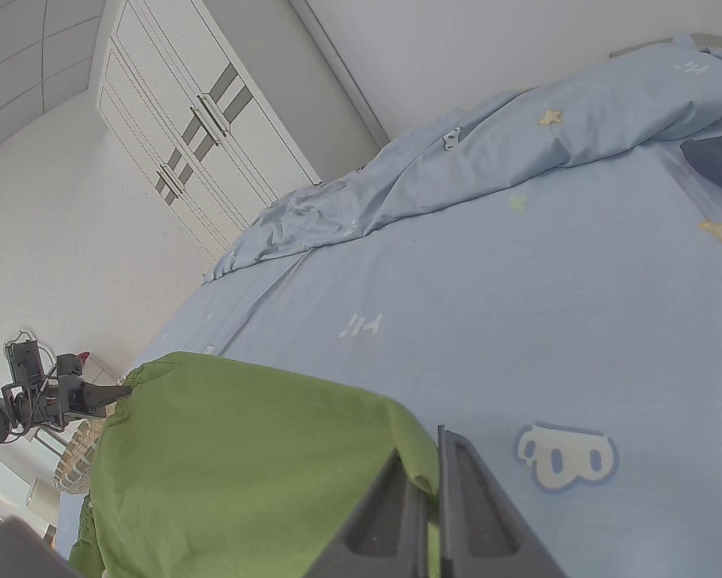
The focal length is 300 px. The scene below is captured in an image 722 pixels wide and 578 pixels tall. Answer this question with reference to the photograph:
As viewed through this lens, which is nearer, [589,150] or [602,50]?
[589,150]

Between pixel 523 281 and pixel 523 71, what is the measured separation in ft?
4.175

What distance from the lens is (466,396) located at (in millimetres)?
182

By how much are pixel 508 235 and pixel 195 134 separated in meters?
1.740

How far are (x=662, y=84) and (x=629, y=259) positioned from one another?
0.296 meters

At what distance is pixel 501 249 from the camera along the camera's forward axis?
27.2cm

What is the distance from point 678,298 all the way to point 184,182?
2275 millimetres

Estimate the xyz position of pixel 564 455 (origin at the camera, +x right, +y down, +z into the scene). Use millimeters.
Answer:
(98, 86, 117)

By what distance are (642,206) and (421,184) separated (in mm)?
318

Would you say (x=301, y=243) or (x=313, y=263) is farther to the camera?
(x=301, y=243)

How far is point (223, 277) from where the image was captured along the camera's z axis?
1.090 meters

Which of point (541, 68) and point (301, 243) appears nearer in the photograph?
point (301, 243)

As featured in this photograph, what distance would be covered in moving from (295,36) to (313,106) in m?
0.405

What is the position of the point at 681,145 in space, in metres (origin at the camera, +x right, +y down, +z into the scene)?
(0.310, -0.146, 0.174)

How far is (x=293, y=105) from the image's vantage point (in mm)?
1201

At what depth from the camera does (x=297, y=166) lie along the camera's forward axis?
1.297 metres

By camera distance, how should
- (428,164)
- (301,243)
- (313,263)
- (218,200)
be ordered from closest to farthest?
(428,164) → (313,263) → (301,243) → (218,200)

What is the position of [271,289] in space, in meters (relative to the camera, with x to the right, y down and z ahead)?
(-0.176, 0.001, 0.599)

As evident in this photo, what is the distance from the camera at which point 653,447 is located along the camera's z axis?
0.088 meters

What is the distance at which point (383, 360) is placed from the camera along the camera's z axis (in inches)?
10.17

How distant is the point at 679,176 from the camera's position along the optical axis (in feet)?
0.574

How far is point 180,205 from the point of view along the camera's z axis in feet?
6.743

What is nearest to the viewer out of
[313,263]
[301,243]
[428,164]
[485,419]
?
[485,419]
